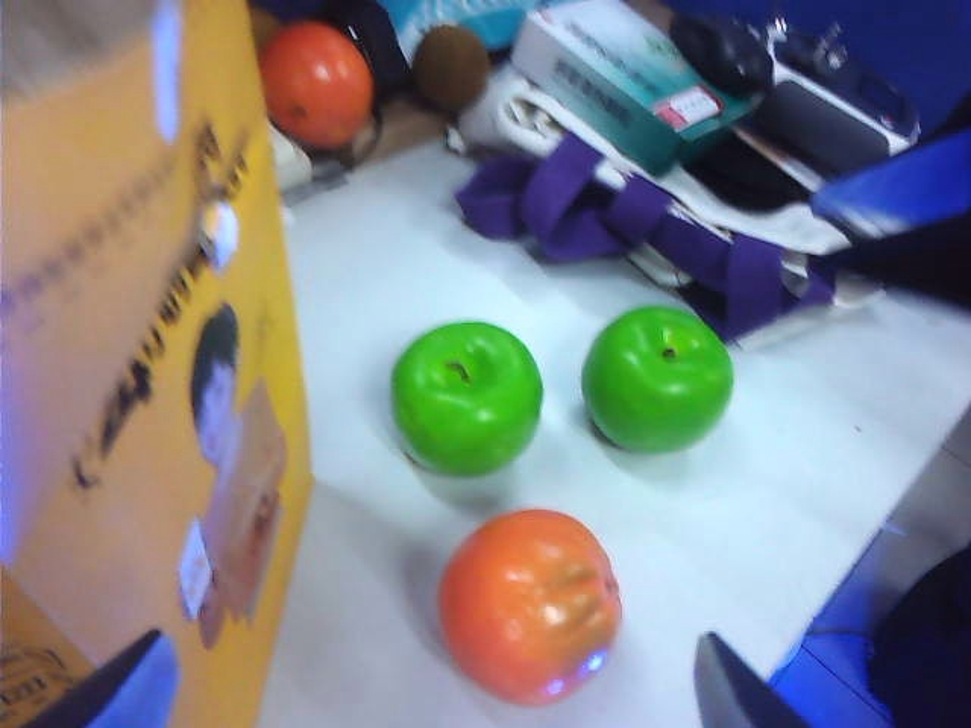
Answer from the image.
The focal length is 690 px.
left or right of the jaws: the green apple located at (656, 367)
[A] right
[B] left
[A] right
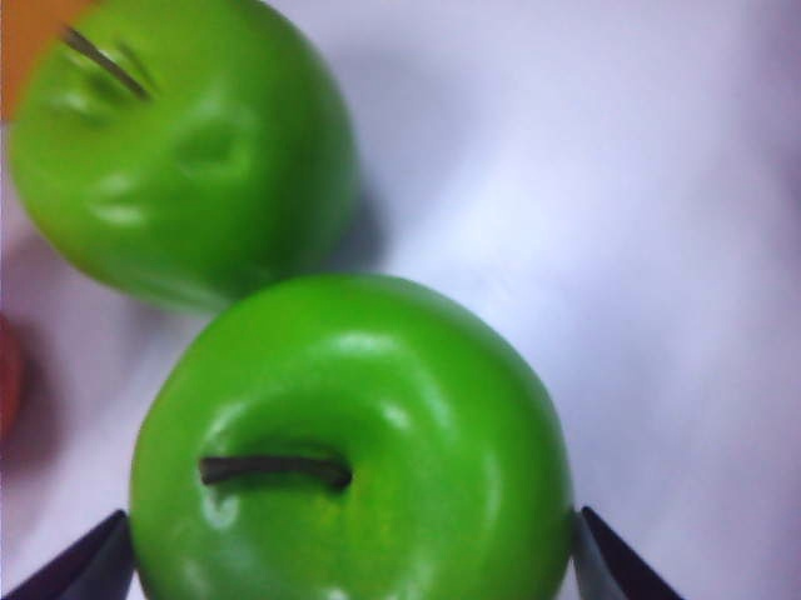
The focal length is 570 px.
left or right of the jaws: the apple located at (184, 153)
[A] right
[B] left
[B] left
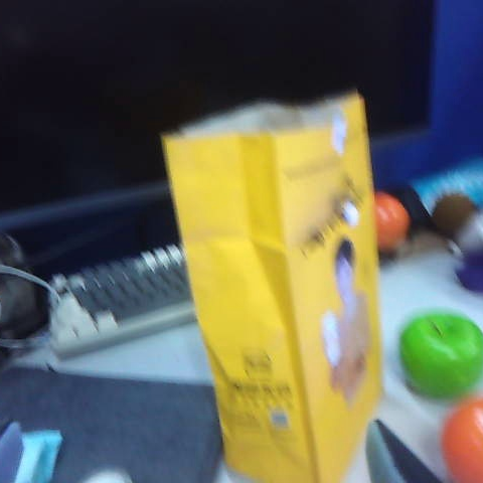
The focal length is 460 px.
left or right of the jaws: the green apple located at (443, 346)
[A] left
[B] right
[B] right
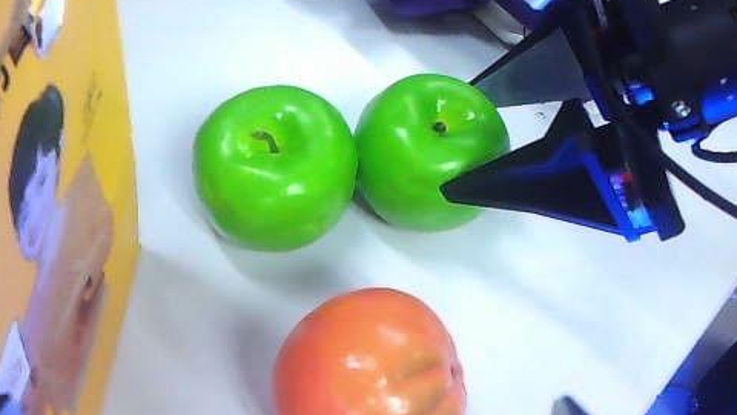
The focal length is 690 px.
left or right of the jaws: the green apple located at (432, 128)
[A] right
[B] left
[A] right
